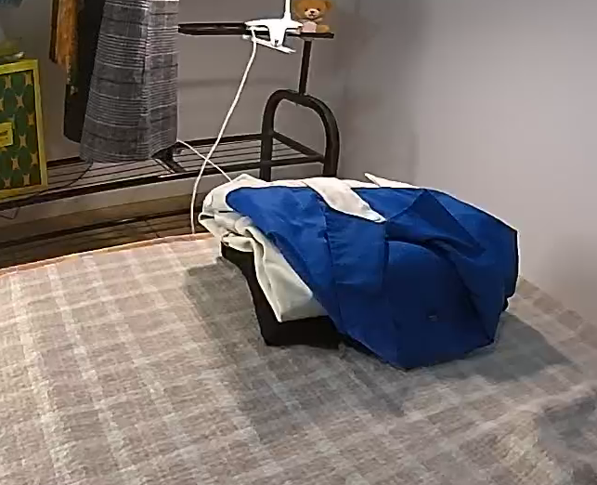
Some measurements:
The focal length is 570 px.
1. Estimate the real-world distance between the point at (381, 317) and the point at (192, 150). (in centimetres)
98.4
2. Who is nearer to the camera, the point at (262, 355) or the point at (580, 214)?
point at (262, 355)
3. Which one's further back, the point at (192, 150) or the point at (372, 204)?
point at (192, 150)
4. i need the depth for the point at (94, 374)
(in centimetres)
45.5
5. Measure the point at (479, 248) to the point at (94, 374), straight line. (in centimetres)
40.2
